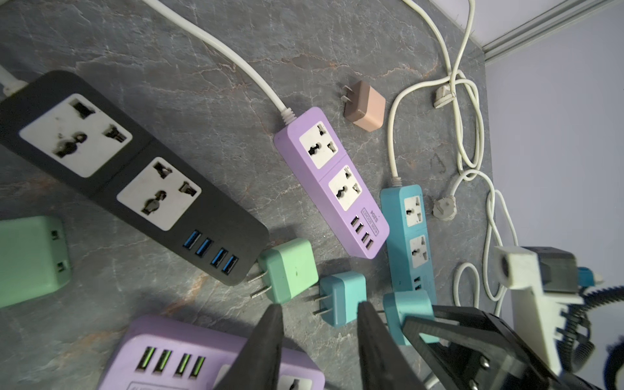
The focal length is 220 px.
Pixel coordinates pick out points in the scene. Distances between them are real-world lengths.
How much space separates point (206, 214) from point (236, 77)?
0.127 metres

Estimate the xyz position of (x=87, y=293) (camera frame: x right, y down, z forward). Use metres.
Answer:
(-0.150, 0.063, 0.143)

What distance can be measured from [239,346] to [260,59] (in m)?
0.243

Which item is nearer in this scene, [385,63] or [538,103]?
[385,63]

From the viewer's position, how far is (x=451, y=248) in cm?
38.5

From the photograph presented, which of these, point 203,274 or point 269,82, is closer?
point 203,274

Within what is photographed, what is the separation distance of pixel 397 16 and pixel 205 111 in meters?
0.344

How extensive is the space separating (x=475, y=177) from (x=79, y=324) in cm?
58.8

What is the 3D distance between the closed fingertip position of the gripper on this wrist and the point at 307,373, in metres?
0.134

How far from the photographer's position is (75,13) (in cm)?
15.1

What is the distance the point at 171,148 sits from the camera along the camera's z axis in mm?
175

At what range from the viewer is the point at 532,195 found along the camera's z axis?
0.506 metres

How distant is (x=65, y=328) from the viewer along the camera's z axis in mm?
137

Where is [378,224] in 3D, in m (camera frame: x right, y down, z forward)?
(0.071, 0.035, 0.249)

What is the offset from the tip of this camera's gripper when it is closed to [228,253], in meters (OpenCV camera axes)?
(-0.064, -0.008, 0.069)

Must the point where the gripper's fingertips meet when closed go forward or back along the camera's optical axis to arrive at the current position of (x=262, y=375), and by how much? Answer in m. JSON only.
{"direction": "back", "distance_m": 0.030}

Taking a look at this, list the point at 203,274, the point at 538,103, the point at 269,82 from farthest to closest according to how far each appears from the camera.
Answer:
the point at 538,103, the point at 269,82, the point at 203,274

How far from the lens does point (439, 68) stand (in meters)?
0.414

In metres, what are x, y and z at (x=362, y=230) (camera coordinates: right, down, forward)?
(0.049, 0.039, 0.235)

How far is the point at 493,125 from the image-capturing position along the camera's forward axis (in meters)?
0.566

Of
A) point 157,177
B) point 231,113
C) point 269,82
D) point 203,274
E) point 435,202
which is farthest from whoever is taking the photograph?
point 435,202

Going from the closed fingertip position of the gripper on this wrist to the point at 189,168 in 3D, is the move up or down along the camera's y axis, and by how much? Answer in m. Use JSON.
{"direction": "up", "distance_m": 0.066}

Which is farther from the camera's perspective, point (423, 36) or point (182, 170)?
point (423, 36)

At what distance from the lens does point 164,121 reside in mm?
173

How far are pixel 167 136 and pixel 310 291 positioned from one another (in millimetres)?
187

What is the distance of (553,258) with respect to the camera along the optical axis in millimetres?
174
